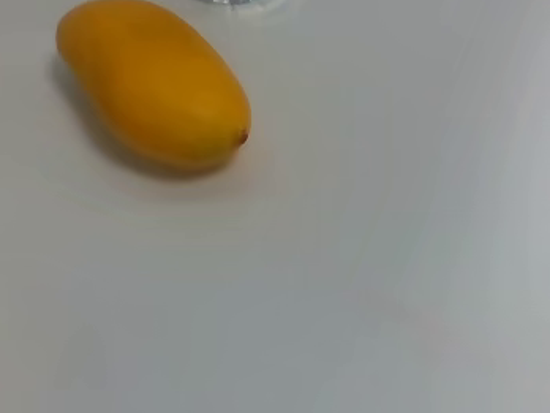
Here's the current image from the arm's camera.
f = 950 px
the mango at (154, 81) depth estimate: 0.446 meters.
the spot at (264, 391) distance from the mango at (154, 81): 0.152 meters.
front-most of the spot at (33, 220), the spot at (305, 374): The spot at (305, 374).
